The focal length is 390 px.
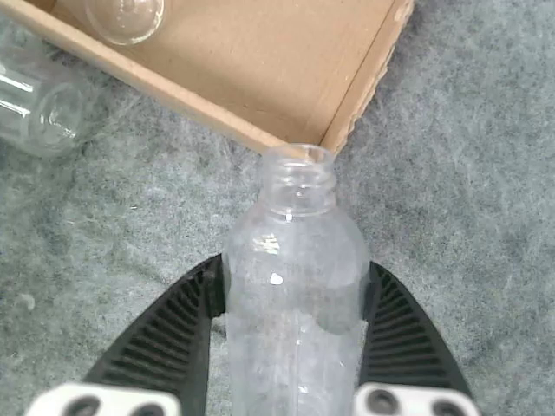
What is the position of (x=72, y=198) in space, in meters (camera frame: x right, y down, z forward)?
(-0.110, -0.005, 0.202)

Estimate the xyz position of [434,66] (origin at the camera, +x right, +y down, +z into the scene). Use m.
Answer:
(0.080, -0.077, 0.211)

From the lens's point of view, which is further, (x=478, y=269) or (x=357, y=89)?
(x=478, y=269)

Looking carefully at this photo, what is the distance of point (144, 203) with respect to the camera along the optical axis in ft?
0.671

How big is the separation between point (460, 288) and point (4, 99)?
0.246 meters

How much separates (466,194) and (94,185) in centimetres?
19.7

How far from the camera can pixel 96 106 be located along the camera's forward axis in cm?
20.2

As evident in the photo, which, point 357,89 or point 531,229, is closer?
point 357,89

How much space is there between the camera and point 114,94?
0.662 ft

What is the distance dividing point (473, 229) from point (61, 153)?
22.1 cm

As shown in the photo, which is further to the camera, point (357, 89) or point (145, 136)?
point (145, 136)

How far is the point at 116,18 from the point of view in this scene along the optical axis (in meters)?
0.200

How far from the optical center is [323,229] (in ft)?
0.389

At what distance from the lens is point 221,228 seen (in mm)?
207

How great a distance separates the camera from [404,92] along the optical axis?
0.211 m

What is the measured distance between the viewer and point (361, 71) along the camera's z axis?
19.3 cm
